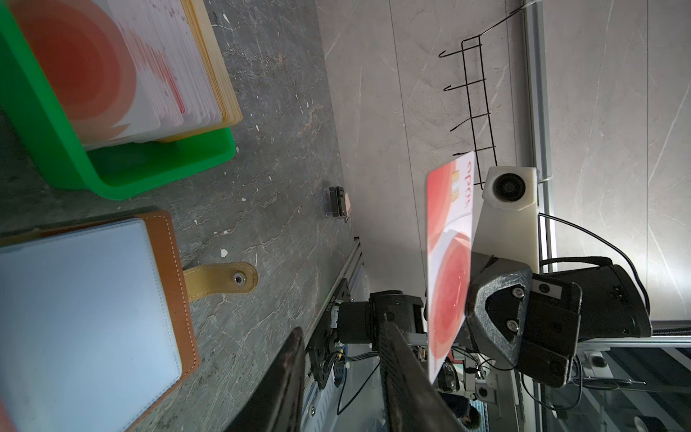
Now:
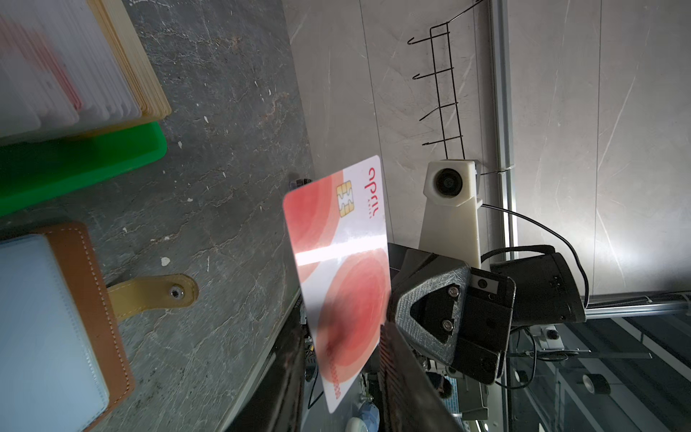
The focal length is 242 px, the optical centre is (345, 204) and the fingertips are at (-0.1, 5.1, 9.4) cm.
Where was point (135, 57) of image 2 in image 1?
[219, 72]
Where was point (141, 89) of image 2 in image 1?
[222, 98]
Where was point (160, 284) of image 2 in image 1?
[225, 270]
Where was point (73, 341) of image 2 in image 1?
[158, 313]
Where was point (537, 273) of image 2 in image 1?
[593, 284]
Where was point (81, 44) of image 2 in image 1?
[186, 61]
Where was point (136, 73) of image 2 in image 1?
[219, 85]
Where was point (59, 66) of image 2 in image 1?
[172, 79]
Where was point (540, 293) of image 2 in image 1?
[599, 305]
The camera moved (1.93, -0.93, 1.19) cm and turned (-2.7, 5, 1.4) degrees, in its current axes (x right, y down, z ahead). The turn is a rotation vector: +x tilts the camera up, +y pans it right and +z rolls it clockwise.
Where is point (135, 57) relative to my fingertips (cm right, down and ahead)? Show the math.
In image 1: (219, 72)
Lens distortion: small
Without the rotation = (219, 72) rotated by (2.7, -5, -1.4) degrees = (183, 53)
Disparity in x = 183 - 135 = 48 px
Pixels from centre = 183 - 345 = -162 px
Depth = (focal length * move right - pixels from centre * move ahead) / disparity = (242 * 1.93 - (-162) * 1.19) / 48 = (467.06 - (-192.78)) / 48 = 659.84 / 48 = 13.7 cm
Right of the camera: about -11.9 cm
Down from the camera: about -7.8 cm
Offset = (right, down, depth) - fingertips = (-11.9, -7.8, 13.7) - (-0.1, 5.1, 9.4) = (-11.8, -12.9, 4.3) cm
Is that point where the fingertips would close? no
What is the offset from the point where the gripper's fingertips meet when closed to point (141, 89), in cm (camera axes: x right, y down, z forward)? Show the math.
In image 1: (222, 98)
Lens distortion: small
Without the rotation = (222, 98) rotated by (2.7, -5, -1.4) degrees = (188, 82)
Disparity in x = 188 - 141 = 47 px
Pixels from centre = 188 - 345 = -157 px
Depth = (focal length * move right - pixels from centre * move ahead) / disparity = (242 * 1.93 - (-157) * 1.19) / 47 = (467.06 - (-186.83)) / 47 = 653.89 / 47 = 13.9 cm
Right of the camera: about -11.7 cm
Down from the camera: about -6.2 cm
Offset = (right, down, depth) - fingertips = (-11.7, -6.2, 13.9) - (-0.1, 5.1, 9.4) = (-11.6, -11.3, 4.5) cm
Is that point where the fingertips would close? no
